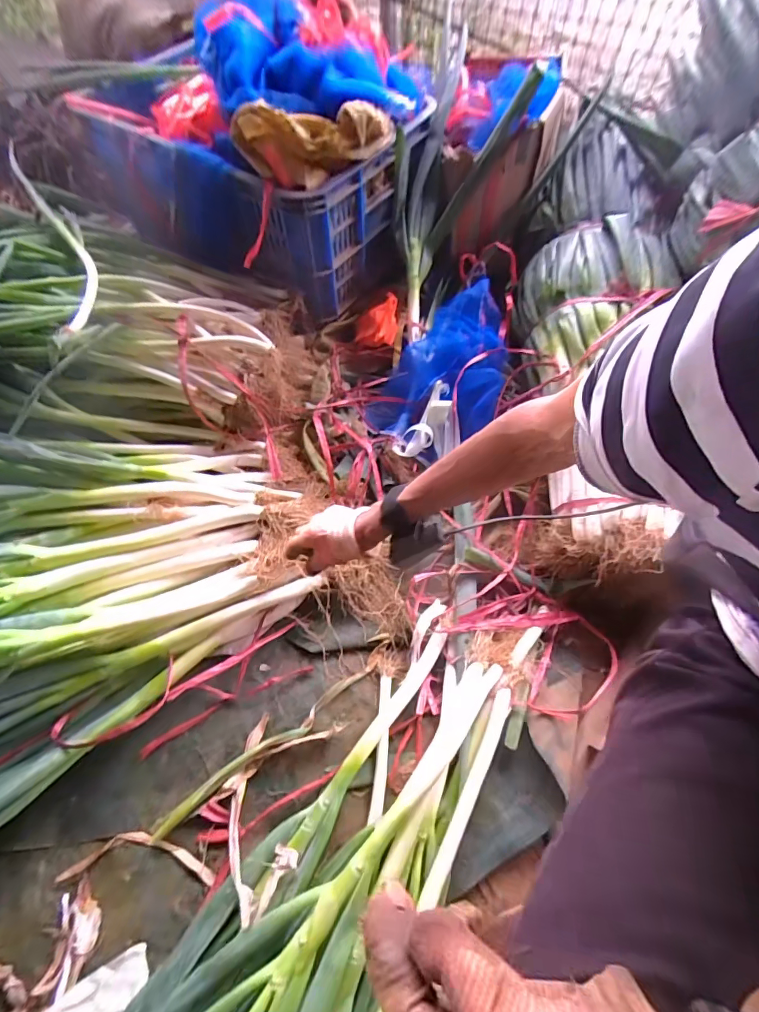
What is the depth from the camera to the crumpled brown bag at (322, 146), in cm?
65.5
